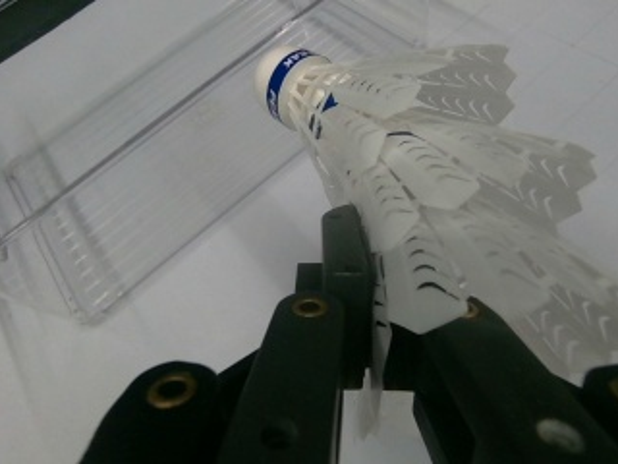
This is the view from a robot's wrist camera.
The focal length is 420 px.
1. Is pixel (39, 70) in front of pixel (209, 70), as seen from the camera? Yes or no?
No
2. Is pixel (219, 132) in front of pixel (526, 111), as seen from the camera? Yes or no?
No
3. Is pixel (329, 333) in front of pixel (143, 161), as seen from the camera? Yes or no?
Yes
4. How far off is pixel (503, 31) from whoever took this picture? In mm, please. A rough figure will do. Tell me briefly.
Somewhere near 246 mm.
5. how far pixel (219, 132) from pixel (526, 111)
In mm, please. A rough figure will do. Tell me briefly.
~177 mm
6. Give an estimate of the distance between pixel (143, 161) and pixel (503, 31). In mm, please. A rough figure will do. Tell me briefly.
Somewhere around 234 mm.
